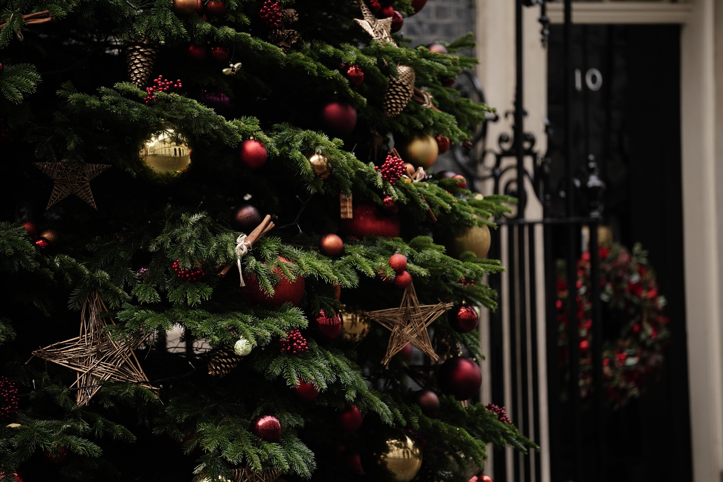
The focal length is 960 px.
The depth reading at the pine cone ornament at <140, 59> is 2.63 m.
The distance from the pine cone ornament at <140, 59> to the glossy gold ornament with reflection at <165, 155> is 0.28 m.
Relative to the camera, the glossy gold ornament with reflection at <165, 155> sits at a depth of 2.58 m.
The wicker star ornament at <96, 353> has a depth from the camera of 2.56 m.
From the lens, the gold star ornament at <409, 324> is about 2.87 m away.
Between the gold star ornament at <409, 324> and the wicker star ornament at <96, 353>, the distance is 0.90 m.
